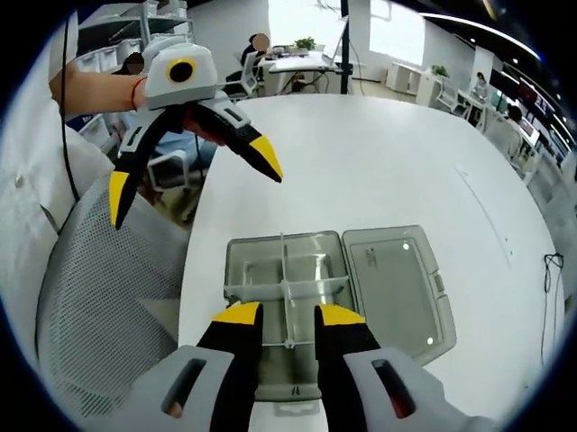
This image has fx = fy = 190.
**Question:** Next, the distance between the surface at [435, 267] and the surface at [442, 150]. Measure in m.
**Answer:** 0.397 metres

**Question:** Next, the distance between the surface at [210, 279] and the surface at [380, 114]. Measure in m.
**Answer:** 0.612 metres

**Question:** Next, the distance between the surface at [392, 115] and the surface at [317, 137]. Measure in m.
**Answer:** 0.324 metres

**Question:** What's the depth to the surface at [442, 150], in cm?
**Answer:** 36.6 centimetres

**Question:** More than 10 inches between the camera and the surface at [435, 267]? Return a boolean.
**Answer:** false

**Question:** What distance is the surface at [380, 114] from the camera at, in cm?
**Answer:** 47.9 centimetres

